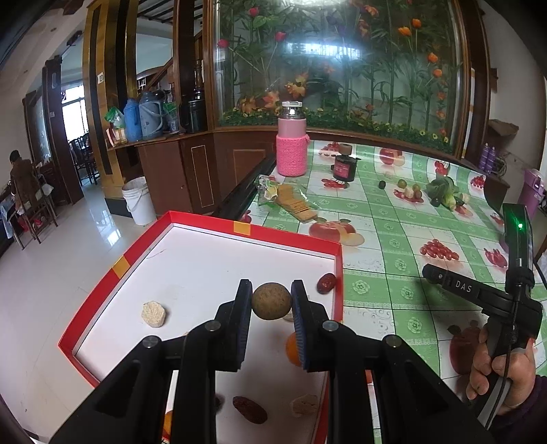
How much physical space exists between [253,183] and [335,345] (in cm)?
43.7

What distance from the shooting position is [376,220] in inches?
14.01

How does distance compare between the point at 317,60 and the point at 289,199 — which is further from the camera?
the point at 317,60

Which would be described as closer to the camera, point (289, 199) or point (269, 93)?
point (289, 199)

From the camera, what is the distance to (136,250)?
240mm

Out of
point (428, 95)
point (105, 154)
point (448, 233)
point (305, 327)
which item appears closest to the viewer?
point (305, 327)

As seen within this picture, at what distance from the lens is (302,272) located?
0.26 metres

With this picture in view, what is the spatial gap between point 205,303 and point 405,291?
247 mm

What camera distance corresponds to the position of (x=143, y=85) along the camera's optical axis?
358.4cm

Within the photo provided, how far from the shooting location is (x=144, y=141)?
1208 mm

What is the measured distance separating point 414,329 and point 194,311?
0.810ft

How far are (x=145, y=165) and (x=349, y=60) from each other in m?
1.61

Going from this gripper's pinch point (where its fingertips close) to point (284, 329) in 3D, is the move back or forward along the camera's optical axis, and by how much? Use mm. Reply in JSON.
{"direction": "forward", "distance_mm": 62}

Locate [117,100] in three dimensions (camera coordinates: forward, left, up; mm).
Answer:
(1218, 1365, 1163)

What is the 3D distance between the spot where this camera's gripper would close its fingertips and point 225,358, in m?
0.07

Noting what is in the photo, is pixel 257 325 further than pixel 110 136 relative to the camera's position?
No

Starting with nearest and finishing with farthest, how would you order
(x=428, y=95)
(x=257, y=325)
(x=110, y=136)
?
1. (x=257, y=325)
2. (x=428, y=95)
3. (x=110, y=136)

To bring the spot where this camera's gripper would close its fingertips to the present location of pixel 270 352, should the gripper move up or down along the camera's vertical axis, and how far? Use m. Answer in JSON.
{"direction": "down", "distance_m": 0.078}

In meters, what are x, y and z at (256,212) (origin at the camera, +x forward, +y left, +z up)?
(0.380, 0.027, 0.034)

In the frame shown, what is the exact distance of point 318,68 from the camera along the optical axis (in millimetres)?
997

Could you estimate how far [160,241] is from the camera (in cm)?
28.4

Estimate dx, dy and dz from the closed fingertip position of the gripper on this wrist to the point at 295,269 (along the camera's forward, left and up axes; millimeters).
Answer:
(128, -30, -13)

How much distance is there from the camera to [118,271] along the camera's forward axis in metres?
0.21

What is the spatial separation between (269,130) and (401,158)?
2.922 ft

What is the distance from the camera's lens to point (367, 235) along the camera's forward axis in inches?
12.73

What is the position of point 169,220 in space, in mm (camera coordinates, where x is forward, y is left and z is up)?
(302, 160, 17)

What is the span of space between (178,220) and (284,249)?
6.62 inches
